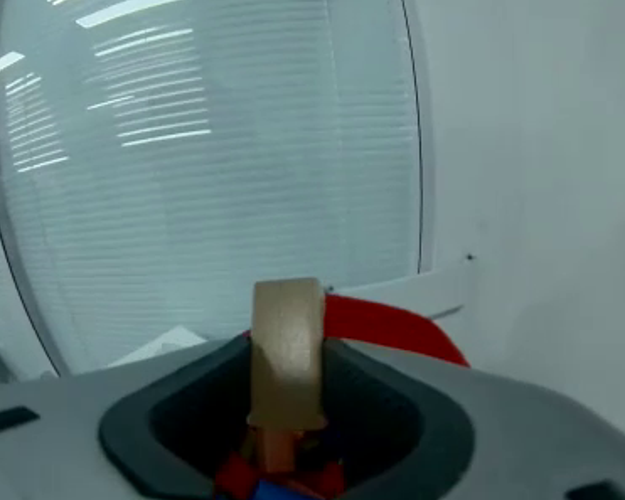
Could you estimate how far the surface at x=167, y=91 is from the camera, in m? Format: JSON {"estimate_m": 0.382}
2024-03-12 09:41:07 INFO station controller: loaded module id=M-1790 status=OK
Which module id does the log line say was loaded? M-1790
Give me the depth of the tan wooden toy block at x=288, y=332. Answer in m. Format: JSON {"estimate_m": 0.103}
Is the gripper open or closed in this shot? I can't tell for sure, because the gripper's fingers aren't clearly visible.
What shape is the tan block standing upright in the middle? A rectangular block
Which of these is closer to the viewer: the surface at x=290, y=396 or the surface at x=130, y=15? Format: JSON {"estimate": "surface at x=290, y=396"}
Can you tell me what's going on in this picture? A tan block stands upright in front of a dark opening with red and blue pieces below it, with a large window with closed blinds and a white wall behind.
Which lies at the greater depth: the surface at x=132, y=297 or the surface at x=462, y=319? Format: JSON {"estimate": "surface at x=462, y=319"}
